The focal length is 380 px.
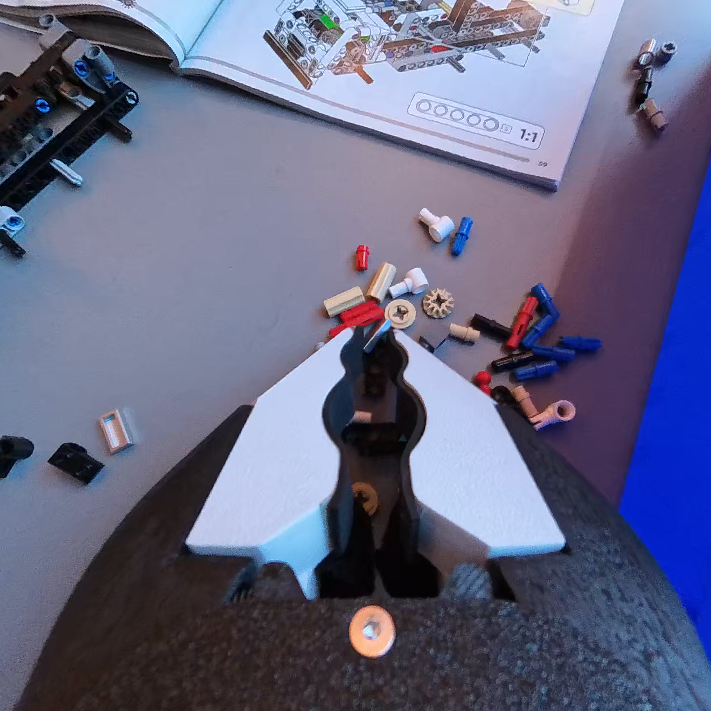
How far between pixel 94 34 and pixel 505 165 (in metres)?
0.215

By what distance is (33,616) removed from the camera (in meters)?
0.139

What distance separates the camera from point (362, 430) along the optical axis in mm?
141

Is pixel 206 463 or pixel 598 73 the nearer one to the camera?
pixel 206 463

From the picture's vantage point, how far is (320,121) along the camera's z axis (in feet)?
0.621

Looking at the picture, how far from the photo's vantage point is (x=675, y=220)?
6.16 inches

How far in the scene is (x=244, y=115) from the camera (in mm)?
194

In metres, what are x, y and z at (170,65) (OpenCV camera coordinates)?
(-0.090, -0.143, 0.200)

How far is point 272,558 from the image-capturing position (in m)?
0.063

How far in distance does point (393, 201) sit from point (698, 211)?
0.424ft

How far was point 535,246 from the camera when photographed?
16.0cm

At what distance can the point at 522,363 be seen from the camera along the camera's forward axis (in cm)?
14.2

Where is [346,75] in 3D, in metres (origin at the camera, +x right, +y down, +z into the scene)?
(-0.003, -0.136, 0.191)

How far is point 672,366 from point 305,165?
173 mm

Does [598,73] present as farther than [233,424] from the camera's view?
Yes

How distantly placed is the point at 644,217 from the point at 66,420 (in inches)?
10.11

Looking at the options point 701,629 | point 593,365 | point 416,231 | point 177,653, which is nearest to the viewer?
point 177,653

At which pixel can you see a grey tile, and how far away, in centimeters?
(117, 431), 15.3 centimeters
